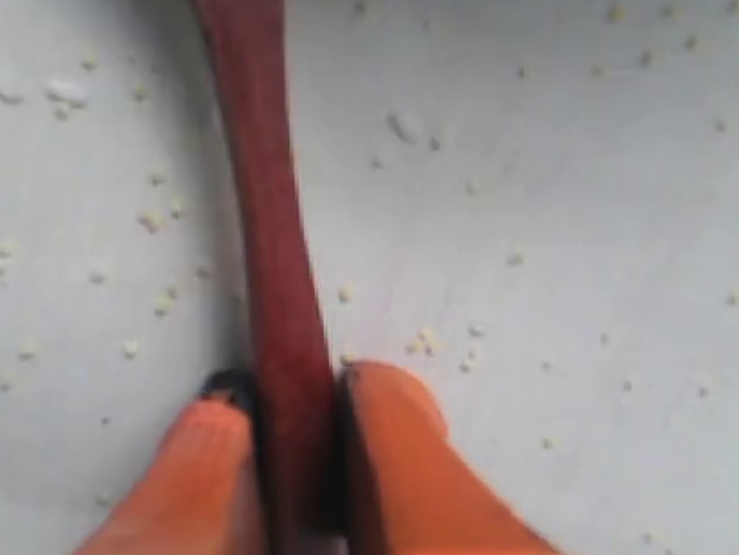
[INFO] closer one (the spot at 9,52, the spot at 684,250): the spot at 9,52
[INFO] measured distance the spot at 9,52 to the spot at 135,417: 5.3 centimetres
[INFO] depth of the spot at 466,212: 12.2 centimetres
[INFO] depth reading for the spot at 225,306: 12.1 centimetres
[INFO] the spot at 135,417 camera distance: 12.5 centimetres
[INFO] range to the spot at 711,331: 13.6 centimetres
